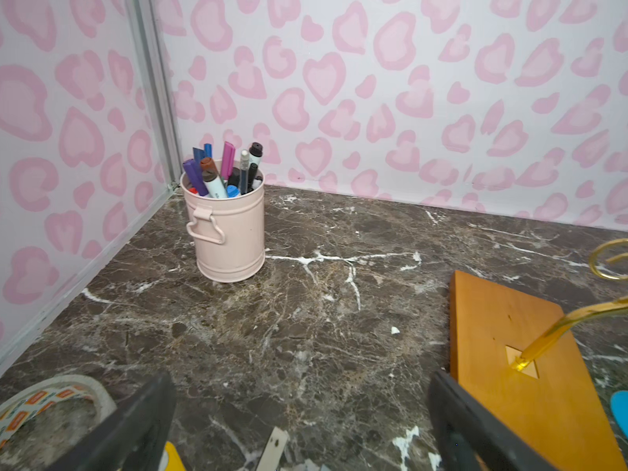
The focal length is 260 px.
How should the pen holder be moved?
Keep it upright so that nothing inside spills out.
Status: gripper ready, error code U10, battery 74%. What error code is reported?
The reported error code is U10.
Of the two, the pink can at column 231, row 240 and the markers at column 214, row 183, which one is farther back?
the pink can
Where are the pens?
In the pink bucket
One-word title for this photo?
Stationery
